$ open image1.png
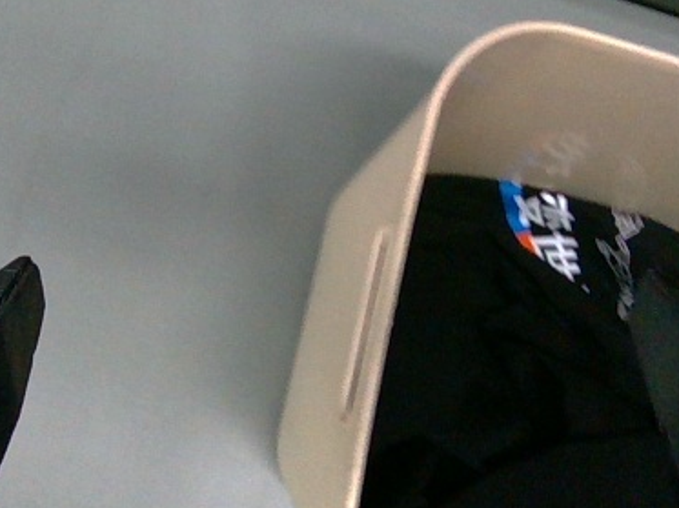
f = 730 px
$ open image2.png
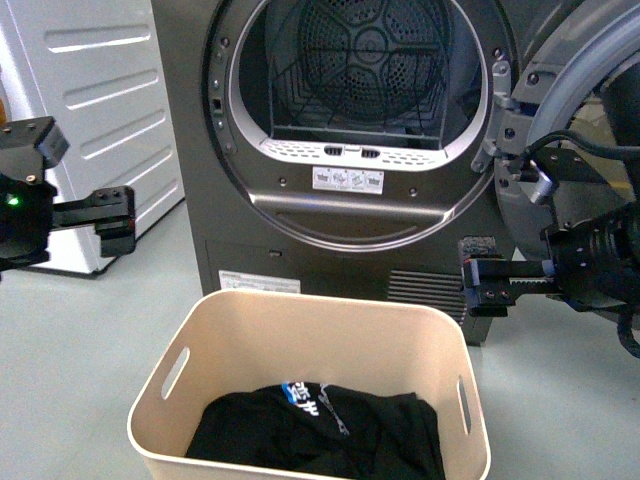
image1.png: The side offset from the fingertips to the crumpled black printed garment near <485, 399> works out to 4.5 inches right.
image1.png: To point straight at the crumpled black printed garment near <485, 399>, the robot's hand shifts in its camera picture down.
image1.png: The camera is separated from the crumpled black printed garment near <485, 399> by 16.2 inches.
